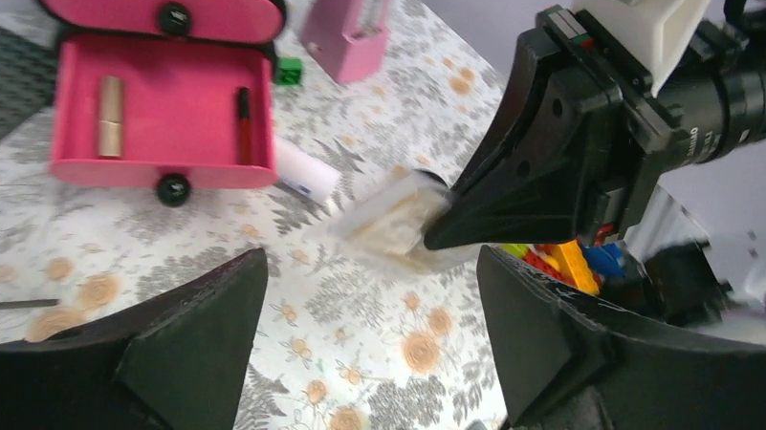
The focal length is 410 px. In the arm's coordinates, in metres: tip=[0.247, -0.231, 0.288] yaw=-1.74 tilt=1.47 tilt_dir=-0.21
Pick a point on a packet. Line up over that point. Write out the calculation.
Packet: at (380, 228)
Spot straight below the gripper: (273, 388)
Gap right in the image ≈ 0.021 m
Gap up in the image ≈ 0.043 m
Image right, in the arm's axes = (cos(yaw), sin(yaw)) = (cos(-1.74), sin(-1.74)) = (-0.168, -0.986)
Image up, in the arm's axes = (-sin(yaw), cos(yaw)) = (0.986, -0.168)
Move = gap right · image right + gap up · image up = 0.021 · (-0.168, -0.986) + 0.043 · (0.986, -0.168) = (0.039, -0.028) m
Target = tip + move = (0.247, -0.231) + (0.039, -0.028) = (0.286, -0.259) m
Distance to move = √(0.039² + (-0.028)²) = 0.048 m
Lined up already (within 0.02 m)? 0.048 ≥ 0.02, so no
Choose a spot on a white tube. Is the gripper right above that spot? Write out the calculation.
White tube: at (306, 174)
Spot straight below the gripper: (273, 388)
Gap right in the image ≈ 0.001 m
Gap up in the image ≈ 0.211 m
Image right, in the arm's axes = (cos(yaw), sin(yaw)) = (cos(-1.74), sin(-1.74)) = (-0.168, -0.986)
Image up, in the arm's axes = (-sin(yaw), cos(yaw)) = (0.986, -0.168)
Move = gap right · image right + gap up · image up = 0.001 · (-0.168, -0.986) + 0.211 · (0.986, -0.168) = (0.208, -0.036) m
Target = tip + move = (0.247, -0.231) + (0.208, -0.036) = (0.455, -0.267) m
Distance to move = √(0.208² + (-0.036)²) = 0.211 m
Lined up (within 0.02 m)? 0.211 ≥ 0.02, so no
